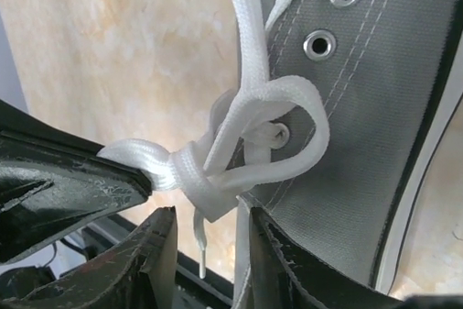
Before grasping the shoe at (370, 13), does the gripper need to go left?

no

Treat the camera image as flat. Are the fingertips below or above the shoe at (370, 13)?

below

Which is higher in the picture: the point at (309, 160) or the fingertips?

the point at (309, 160)

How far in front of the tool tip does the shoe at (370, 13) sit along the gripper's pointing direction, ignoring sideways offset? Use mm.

23mm

